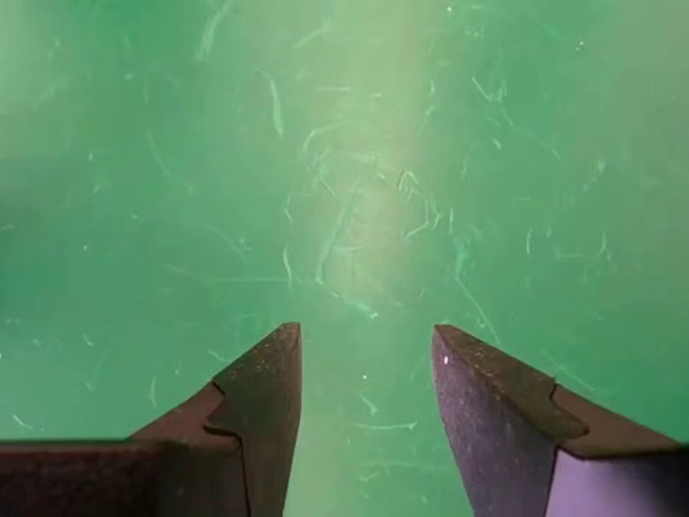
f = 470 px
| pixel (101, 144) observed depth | 26.4 centimeters |
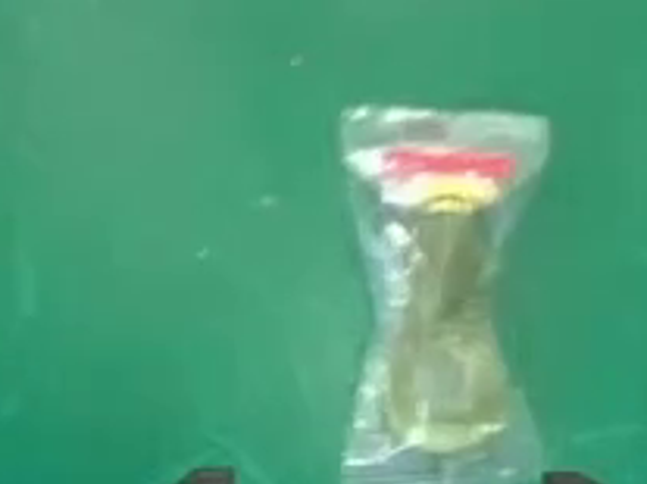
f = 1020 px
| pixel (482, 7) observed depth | 22.2 centimeters |
